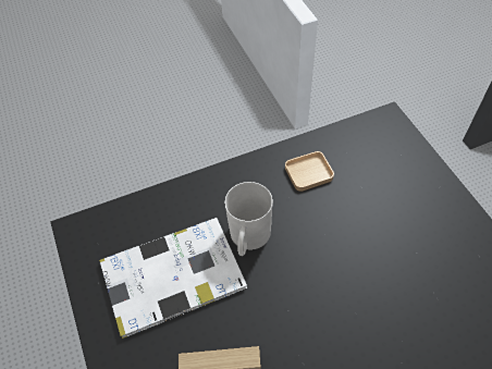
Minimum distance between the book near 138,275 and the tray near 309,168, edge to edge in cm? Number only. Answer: 19
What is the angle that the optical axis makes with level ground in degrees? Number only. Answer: 54
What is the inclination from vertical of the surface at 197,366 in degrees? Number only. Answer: 89
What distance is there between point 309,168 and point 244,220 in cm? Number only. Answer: 20
